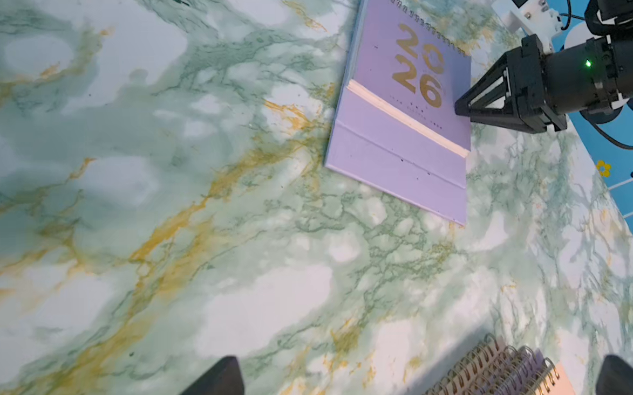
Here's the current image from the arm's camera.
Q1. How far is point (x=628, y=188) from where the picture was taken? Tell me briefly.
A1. About 557 millimetres.

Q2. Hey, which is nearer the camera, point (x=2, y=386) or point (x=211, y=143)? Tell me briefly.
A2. Going with point (x=2, y=386).

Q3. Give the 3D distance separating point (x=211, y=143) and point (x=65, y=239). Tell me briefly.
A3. About 87 millimetres, straight-line.

